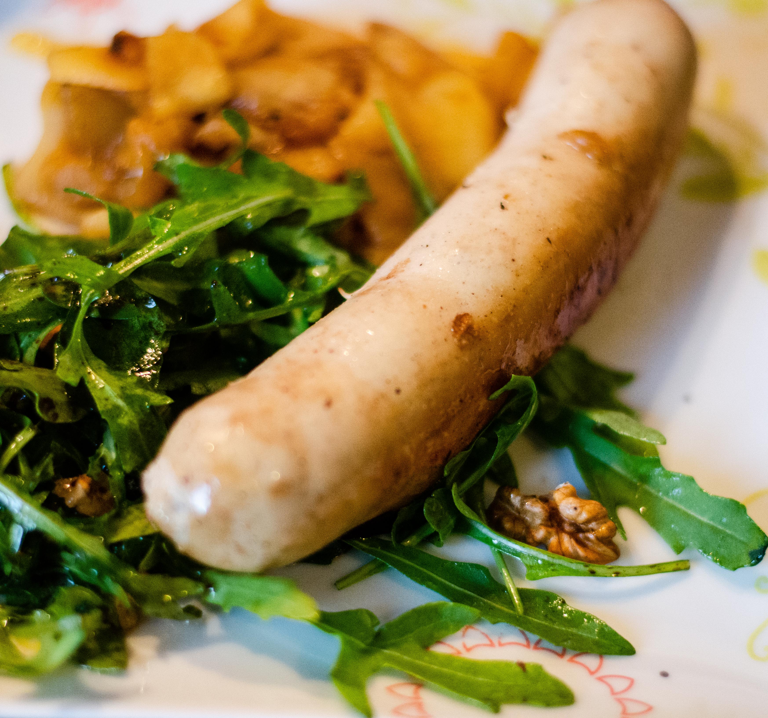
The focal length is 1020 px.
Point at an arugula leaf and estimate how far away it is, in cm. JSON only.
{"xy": [498, 599], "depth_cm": 17.6}
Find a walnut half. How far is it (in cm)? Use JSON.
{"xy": [557, 523], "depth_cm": 18.8}
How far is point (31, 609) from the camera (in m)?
0.169
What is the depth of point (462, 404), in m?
0.178
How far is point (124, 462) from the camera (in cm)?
17.5
